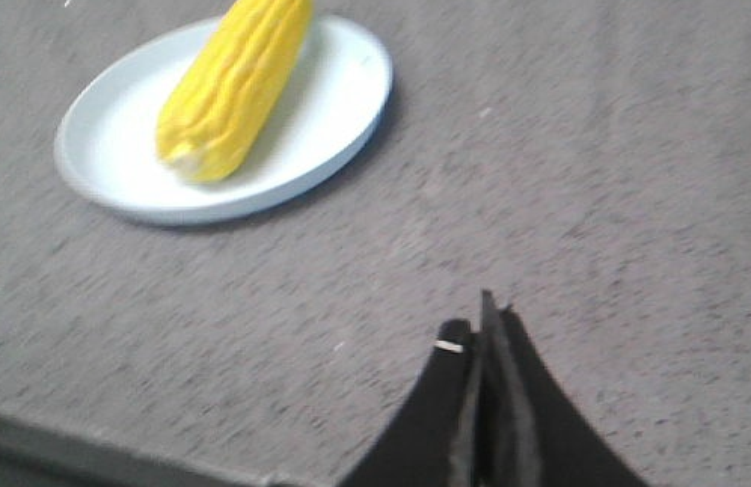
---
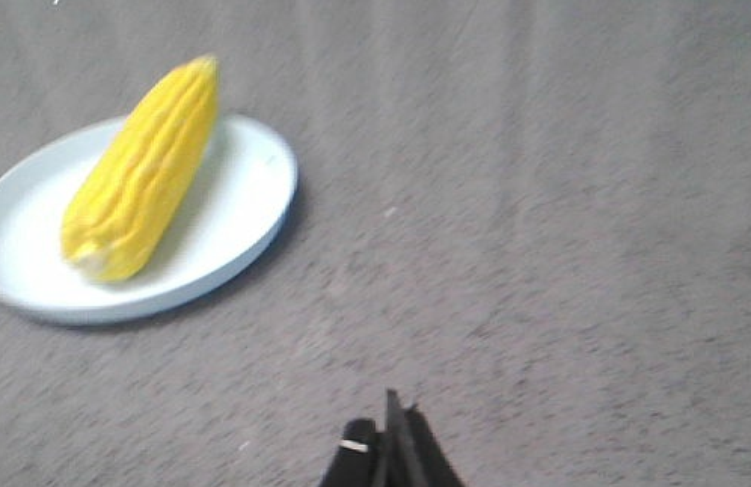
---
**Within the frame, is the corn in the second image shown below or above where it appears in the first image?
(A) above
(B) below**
B

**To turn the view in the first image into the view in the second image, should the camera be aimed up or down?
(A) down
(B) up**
B

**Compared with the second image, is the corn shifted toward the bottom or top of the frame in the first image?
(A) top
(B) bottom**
A

